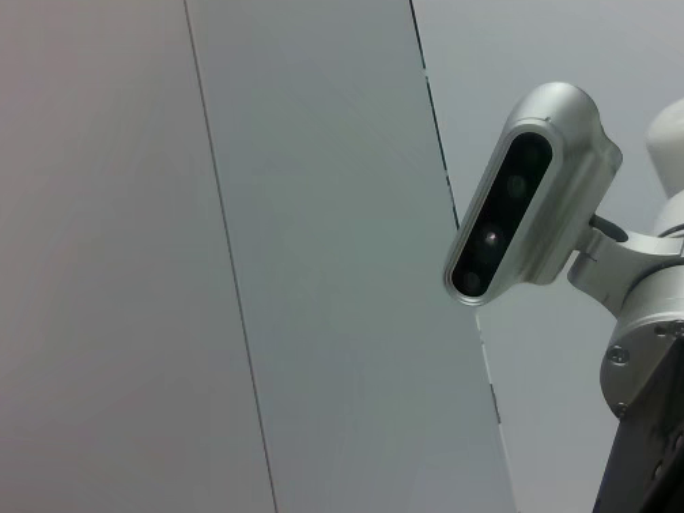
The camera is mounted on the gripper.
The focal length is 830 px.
Operator: Find the distance between the point at (108, 72) and the camera. Tell me briefly.
Robot: It's about 22.5 inches away.
Operator: So is the point at (170, 155) further from the camera than 60 inches, would you say? Answer yes or no.
Robot: No
Operator: Which sits closer to the camera, the point at (193, 498) or the point at (537, 451), in this frame? Tell me briefly.
Robot: The point at (193, 498), it seems.
Operator: Need depth of the point at (109, 365) from the camera. Tell me briefly.
Robot: I'd estimate 20.7 inches.
Operator: Give the depth of the point at (128, 55) relative to the camera. Tell me briefly.
Robot: The depth is 23.2 inches.
Operator: How far into the scene is the point at (578, 486), counting from the camera? Tell me briefly.
Robot: 35.9 inches from the camera.
Operator: How far is the point at (128, 55) from the point at (537, 451)? Tell me briefly.
Robot: The distance is about 24.3 inches.
Operator: how far away is the point at (578, 486) from the point at (170, 155)
Tell me briefly.
Robot: Estimated: 23.1 inches.
